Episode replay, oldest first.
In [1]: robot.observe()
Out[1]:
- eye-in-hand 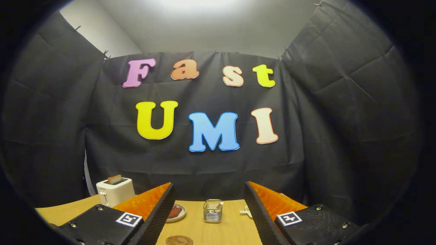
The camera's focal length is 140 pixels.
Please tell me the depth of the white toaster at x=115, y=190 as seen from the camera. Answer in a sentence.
Its depth is about 43.6 centimetres.
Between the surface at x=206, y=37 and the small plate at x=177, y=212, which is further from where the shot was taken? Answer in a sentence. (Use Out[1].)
The surface at x=206, y=37 sits farther back.
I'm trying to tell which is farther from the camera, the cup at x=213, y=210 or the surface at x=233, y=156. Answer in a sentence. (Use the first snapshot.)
The surface at x=233, y=156 is the farther one.
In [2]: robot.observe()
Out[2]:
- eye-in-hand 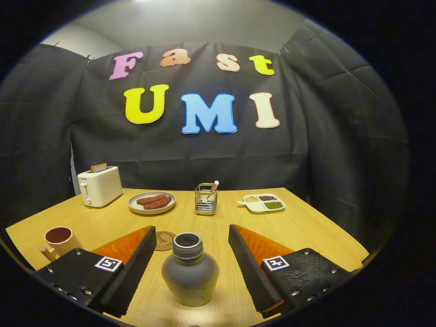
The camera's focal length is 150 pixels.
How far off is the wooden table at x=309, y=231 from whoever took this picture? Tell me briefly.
About 31.6 centimetres.
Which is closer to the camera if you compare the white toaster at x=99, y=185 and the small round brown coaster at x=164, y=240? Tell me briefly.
Closer: the small round brown coaster
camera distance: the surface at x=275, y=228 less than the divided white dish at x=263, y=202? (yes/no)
Yes.
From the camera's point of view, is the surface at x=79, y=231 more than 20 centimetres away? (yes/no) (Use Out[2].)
Yes.
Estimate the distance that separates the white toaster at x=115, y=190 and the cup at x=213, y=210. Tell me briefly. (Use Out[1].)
Close to 44.1 centimetres.
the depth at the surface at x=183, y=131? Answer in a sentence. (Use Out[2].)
Its depth is about 81.9 centimetres.
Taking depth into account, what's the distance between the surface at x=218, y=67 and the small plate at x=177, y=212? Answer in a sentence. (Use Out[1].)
My estimate is 112.8 centimetres.
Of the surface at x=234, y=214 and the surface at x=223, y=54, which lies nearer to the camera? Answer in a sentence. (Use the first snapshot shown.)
The surface at x=234, y=214 is nearer the lens.
